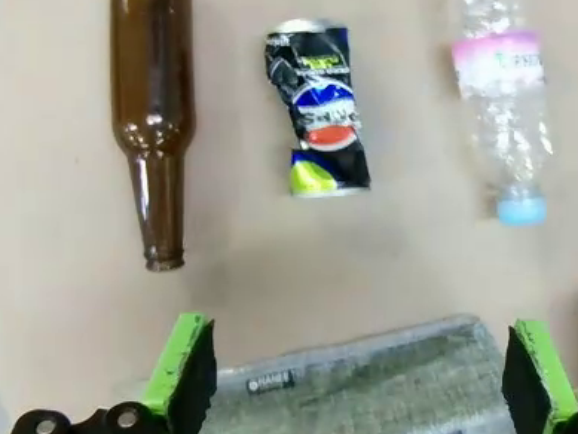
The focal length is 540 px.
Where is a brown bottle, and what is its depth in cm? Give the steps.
Position in the image: (150, 23)
Opposite edges: (113, 116), (194, 114)
Span in the image = √((194 - 113)² + (116 - 114)²) = 81 px
Real span ≈ 5.0 cm
Depth = focal length × real span / span in the image = 540 × 5.0 / 81 = 33.3 cm
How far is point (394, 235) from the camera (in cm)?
36.8
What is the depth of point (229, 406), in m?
0.348
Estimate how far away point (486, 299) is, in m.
0.375
